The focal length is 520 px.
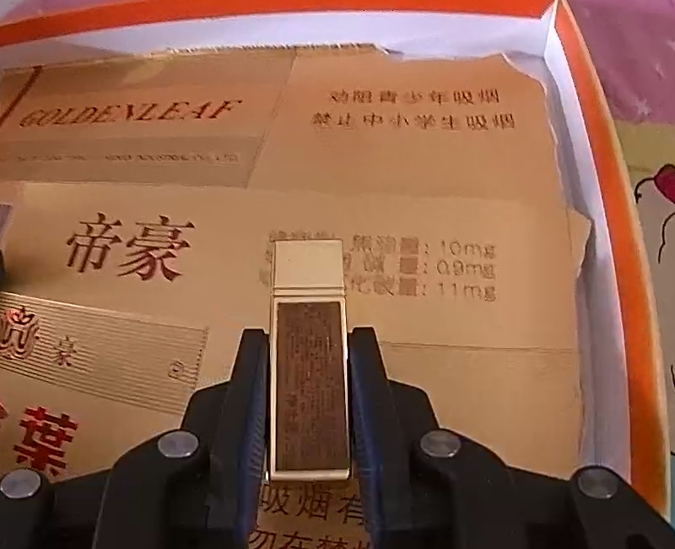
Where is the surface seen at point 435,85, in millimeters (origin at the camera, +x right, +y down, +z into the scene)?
(39, -72, 189)

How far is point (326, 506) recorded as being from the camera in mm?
120

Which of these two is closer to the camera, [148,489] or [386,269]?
[148,489]

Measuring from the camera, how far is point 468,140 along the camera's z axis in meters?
0.172

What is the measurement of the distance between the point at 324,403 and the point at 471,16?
0.160 m

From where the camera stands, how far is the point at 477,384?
0.132 m

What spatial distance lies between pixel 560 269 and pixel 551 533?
0.301ft

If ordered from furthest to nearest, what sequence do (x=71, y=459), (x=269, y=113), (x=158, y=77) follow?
1. (x=158, y=77)
2. (x=269, y=113)
3. (x=71, y=459)

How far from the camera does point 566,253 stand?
0.147m

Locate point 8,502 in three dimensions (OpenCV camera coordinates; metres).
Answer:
(-0.050, 0.037, 0.063)

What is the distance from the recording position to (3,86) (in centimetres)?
23.0

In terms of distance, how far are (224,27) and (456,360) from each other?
0.169 m

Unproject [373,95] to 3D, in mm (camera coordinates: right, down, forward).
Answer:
(14, -68, 190)

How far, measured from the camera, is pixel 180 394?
13.6cm

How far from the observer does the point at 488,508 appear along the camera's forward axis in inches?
2.72

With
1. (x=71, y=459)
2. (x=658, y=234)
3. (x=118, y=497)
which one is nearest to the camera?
(x=118, y=497)

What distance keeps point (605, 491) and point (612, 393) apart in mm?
54

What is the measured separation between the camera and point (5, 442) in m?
0.132

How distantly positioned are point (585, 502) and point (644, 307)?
0.057 metres

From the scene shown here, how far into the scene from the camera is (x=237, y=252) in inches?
6.14

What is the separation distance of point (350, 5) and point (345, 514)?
183 millimetres

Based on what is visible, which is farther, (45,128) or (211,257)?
(45,128)

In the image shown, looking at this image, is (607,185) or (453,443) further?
(607,185)
